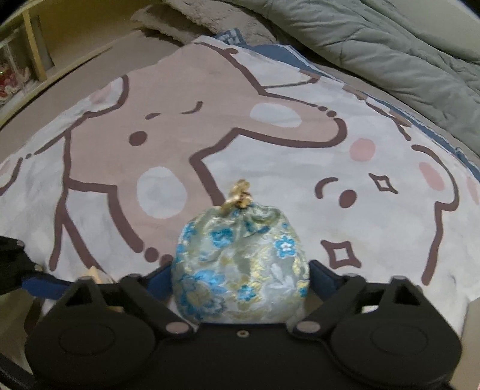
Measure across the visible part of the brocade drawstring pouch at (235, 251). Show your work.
True size ~ 7.4 cm
Edges: (175, 252), (303, 250)
Size in pixels = sqrt((303 - 175)**2 + (252 - 250)**2) = 128 px
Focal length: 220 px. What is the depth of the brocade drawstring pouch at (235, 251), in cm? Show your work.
Distance from the camera = focal length * true size / size in pixels = 220 * 7.4 / 128 = 12.7 cm
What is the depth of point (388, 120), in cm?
25.3
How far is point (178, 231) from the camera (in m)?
0.17
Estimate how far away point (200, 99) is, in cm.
28.7
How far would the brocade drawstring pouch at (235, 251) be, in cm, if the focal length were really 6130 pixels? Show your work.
Distance from the camera = focal length * true size / size in pixels = 6130 * 7.4 / 128 = 354.4 cm
